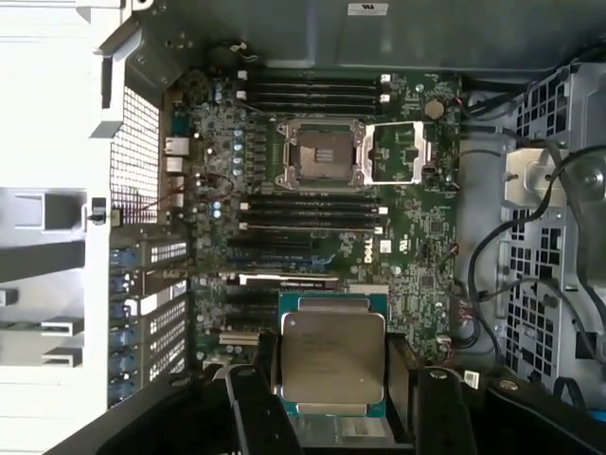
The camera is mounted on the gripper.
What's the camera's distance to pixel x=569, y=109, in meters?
Roughly 0.317 meters from the viewpoint.
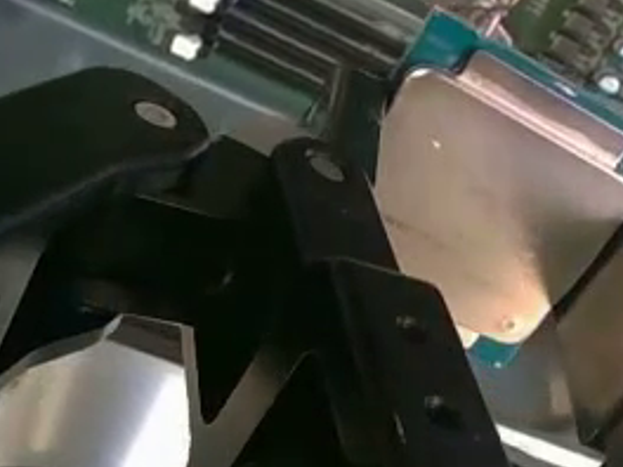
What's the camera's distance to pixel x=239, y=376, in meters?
Roughly 0.101 meters from the viewpoint.
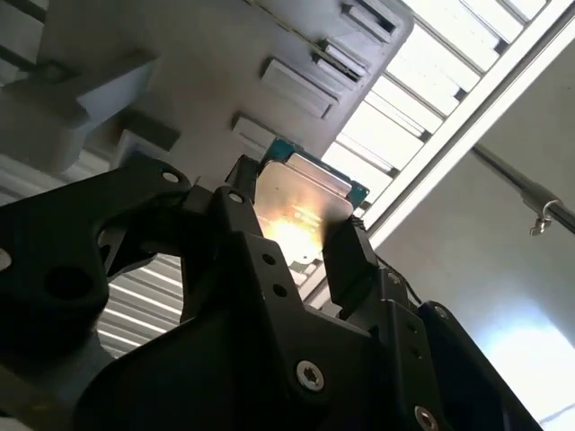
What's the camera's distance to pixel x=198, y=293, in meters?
Roughly 0.093 meters from the viewpoint.
